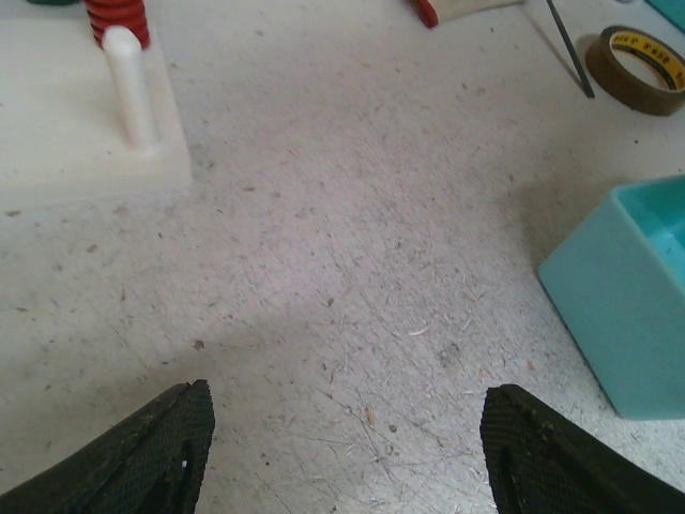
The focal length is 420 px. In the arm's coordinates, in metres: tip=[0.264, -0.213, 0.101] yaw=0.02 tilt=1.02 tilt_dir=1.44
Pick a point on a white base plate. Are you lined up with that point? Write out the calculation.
White base plate: at (65, 150)
Spot straight below the gripper: (301, 457)
Offset right in the picture ≈ -0.127 m
Offset up in the picture ≈ 0.132 m
Picture right, in the arm's axes = (cos(yaw), sin(yaw)) = (cos(0.02), sin(0.02)) = (1.000, 0.020)
Picture up, in the arm's axes = (-sin(yaw), cos(yaw)) = (-0.020, 1.000)
Move = offset right · picture right + offset up · picture up = -0.127 · (1.000, 0.020) + 0.132 · (-0.020, 1.000) = (-0.130, 0.129) m
New position = tip + move = (0.264, -0.213) + (-0.130, 0.129) = (0.134, -0.084) m
Distance to move = √((-0.130)² + 0.129²) = 0.183 m
Lined up (within 0.02 m)? 0.183 ≥ 0.02, so no
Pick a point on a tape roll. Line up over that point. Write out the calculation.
Tape roll: at (643, 96)
Spot straight below the gripper: (301, 457)
Offset right in the picture ≈ 0.271 m
Offset up in the picture ≈ 0.283 m
Picture right, in the arm's axes = (cos(yaw), sin(yaw)) = (cos(0.02), sin(0.02)) = (1.000, 0.020)
Picture up, in the arm's axes = (-sin(yaw), cos(yaw)) = (-0.020, 1.000)
Move = offset right · picture right + offset up · picture up = 0.271 · (1.000, 0.020) + 0.283 · (-0.020, 1.000) = (0.265, 0.288) m
New position = tip + move = (0.264, -0.213) + (0.265, 0.288) = (0.529, 0.075) m
Distance to move = √(0.265² + 0.288²) = 0.391 m
Lined up to begin with (within 0.02 m)? 0.391 ≥ 0.02, so no
